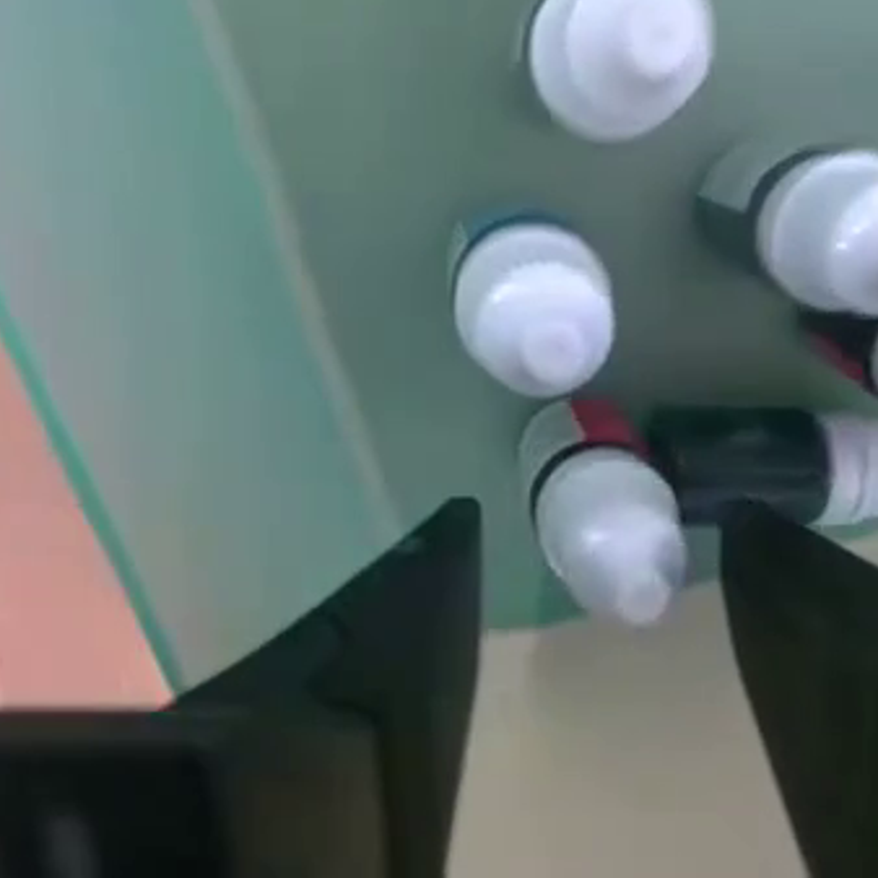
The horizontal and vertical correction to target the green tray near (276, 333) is 45 millimeters left and 21 millimeters up.
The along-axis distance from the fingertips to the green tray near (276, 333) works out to 28 millimeters.
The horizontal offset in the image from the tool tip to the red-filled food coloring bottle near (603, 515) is 1 millimeter right.
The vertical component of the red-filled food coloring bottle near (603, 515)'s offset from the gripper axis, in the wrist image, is 9 millimeters up.
